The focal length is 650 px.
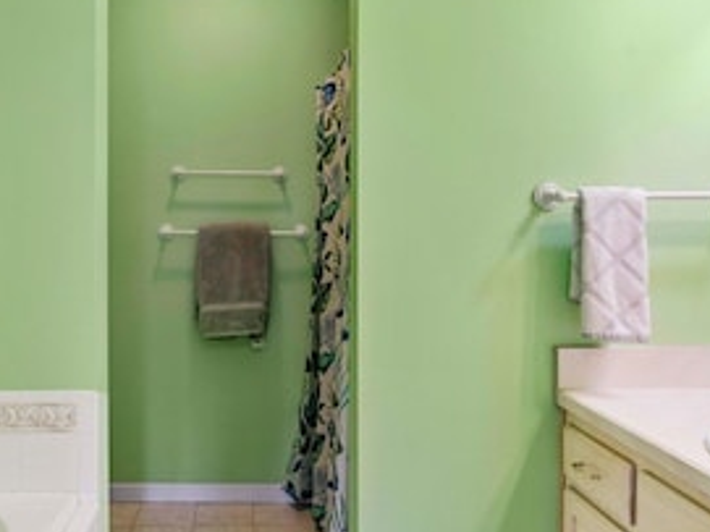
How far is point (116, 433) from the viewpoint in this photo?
275cm

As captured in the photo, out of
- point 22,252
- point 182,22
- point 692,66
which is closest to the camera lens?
point 22,252

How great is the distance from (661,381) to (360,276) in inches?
30.8

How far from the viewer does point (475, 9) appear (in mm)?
1663

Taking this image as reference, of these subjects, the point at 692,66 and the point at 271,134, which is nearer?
the point at 692,66

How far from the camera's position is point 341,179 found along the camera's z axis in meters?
2.15

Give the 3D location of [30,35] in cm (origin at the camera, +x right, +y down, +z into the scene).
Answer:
(-81, -57, 146)

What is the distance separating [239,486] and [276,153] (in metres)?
1.47

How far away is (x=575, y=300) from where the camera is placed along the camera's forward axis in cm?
171

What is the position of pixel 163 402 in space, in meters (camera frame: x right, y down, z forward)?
(-0.86, 0.59, 2.79)

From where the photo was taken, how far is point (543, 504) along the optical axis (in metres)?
1.77

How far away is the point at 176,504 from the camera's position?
2799mm

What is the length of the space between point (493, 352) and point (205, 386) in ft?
4.98

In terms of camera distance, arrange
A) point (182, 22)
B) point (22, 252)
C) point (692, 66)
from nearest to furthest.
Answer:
point (22, 252) → point (692, 66) → point (182, 22)

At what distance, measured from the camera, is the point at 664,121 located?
1.77 meters

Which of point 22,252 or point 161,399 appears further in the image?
point 161,399

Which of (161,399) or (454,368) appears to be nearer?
(454,368)

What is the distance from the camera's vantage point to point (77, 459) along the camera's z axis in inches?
60.6

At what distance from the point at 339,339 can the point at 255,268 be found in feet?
2.07

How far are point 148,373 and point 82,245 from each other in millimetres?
1371

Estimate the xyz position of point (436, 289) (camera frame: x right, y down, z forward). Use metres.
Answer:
(0.18, 0.05, 1.69)

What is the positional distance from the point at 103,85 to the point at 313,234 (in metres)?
1.37

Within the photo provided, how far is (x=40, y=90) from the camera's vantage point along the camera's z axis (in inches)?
58.0
